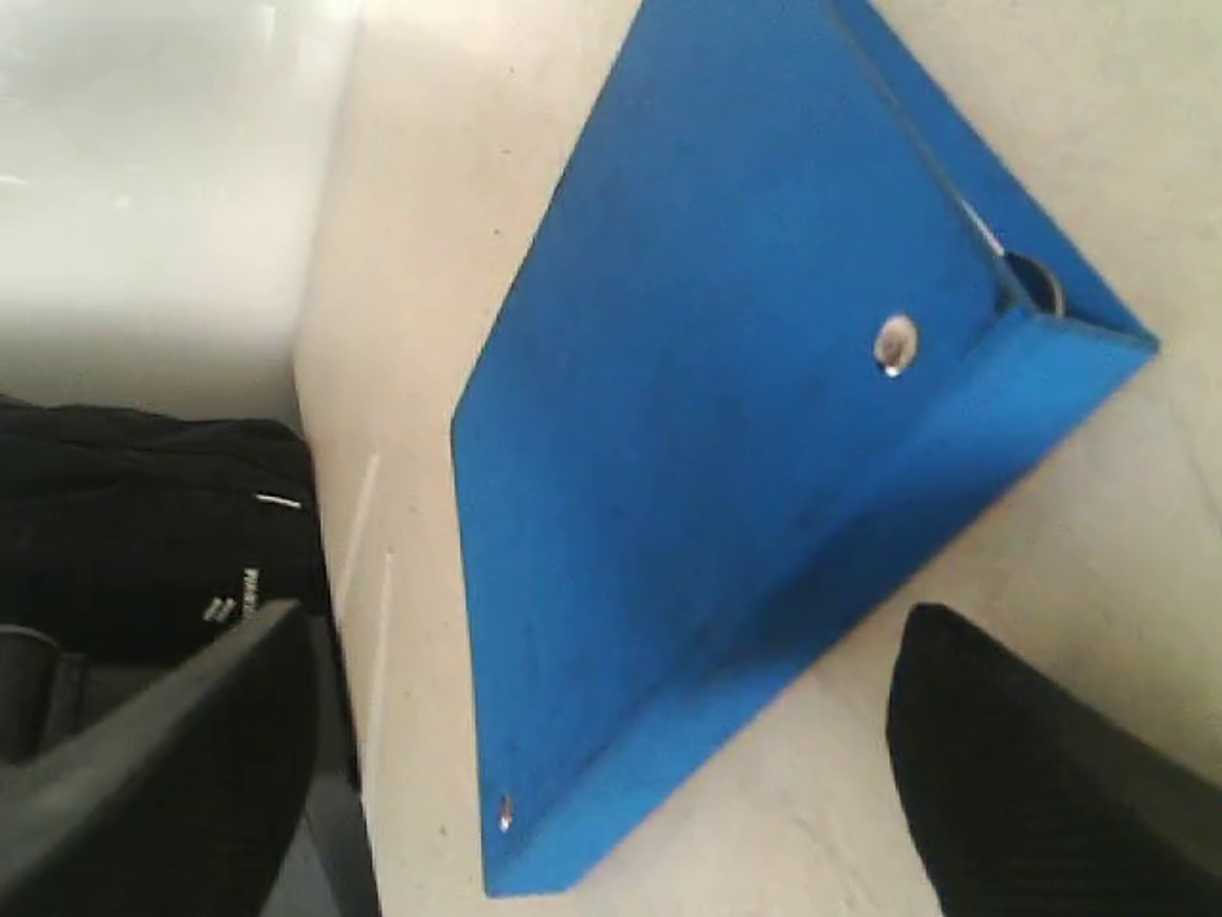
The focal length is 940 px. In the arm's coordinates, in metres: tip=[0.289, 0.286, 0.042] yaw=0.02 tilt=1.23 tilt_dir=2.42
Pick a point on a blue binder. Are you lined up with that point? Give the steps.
Blue binder: at (694, 467)
Spot straight below the gripper: (908, 686)
Gap right in the image ≈ -0.017 m
Gap up in the image ≈ 0.034 m
Image right, in the arm's axes = (cos(yaw), sin(yaw)) = (cos(0.02), sin(0.02)) = (1.000, 0.020)
Image up, in the arm's axes = (-sin(yaw), cos(yaw)) = (-0.020, 1.000)
Move = gap right * image right + gap up * image up = -0.017 * (1.000, 0.020) + 0.034 * (-0.020, 1.000) = (-0.018, 0.034) m
Target = tip + move = (0.289, 0.286) + (-0.018, 0.034) = (0.271, 0.320) m
Length of the move = sqrt((-0.018)^2 + 0.034^2) = 0.038 m
Lined up (within 0.02 m)? 0.038 >= 0.02, so no
